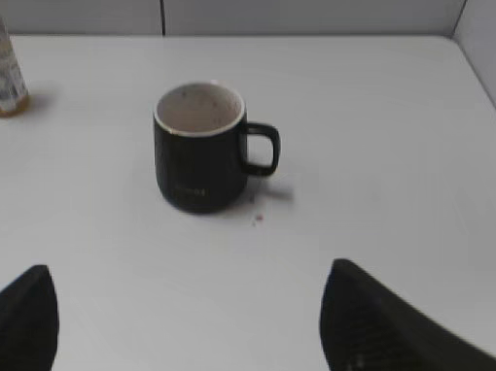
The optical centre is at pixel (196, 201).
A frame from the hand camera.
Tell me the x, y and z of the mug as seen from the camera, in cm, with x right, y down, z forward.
0.1, -4.7, 38.9

